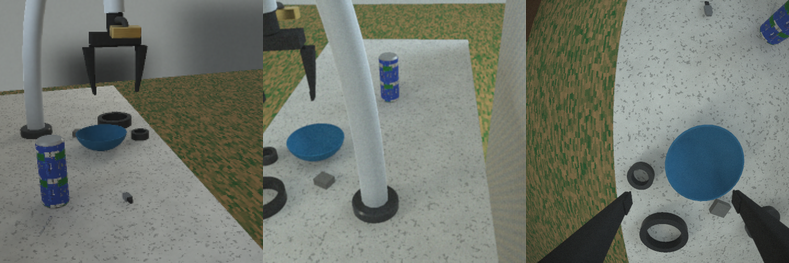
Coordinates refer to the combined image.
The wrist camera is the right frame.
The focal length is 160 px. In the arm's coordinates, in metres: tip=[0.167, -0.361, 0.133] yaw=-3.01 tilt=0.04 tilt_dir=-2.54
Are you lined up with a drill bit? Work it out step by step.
Drill bit: at (773, 9)
Spot straight below the gripper: (678, 161)
Offset right in the picture ≈ 0.222 m
Offset up in the picture ≈ 0.332 m
Picture right, in the arm's axes = (cos(yaw), sin(yaw)) = (cos(-3.01), sin(-3.01)) = (-0.991, -0.131)
Picture up, in the arm's axes = (-sin(yaw), cos(yaw)) = (0.131, -0.991)
Move = offset right * picture right + offset up * picture up = 0.222 * (-0.991, -0.131) + 0.332 * (0.131, -0.991) = (-0.177, -0.358) m
Target = tip + move = (0.167, -0.361) + (-0.177, -0.358) = (-0.010, -0.719) m
Distance to move = sqrt((-0.177)^2 + (-0.358)^2) = 0.399 m
Lined up (within 0.02 m)? 0.399 >= 0.02, so no
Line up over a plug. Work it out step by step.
Plug: at (708, 9)
Spot straight below the gripper: (678, 161)
Offset right in the picture ≈ 0.060 m
Offset up in the picture ≈ 0.289 m
Picture right, in the arm's axes = (cos(yaw), sin(yaw)) = (cos(-3.01), sin(-3.01)) = (-0.991, -0.131)
Picture up, in the arm's axes = (-sin(yaw), cos(yaw)) = (0.131, -0.991)
Move = offset right * picture right + offset up * picture up = 0.060 * (-0.991, -0.131) + 0.289 * (0.131, -0.991) = (-0.022, -0.294) m
Target = tip + move = (0.167, -0.361) + (-0.022, -0.294) = (0.145, -0.655) m
Distance to move = sqrt((-0.022)^2 + (-0.294)^2) = 0.295 m
Already lined up (within 0.02 m)? 0.295 >= 0.02, so no
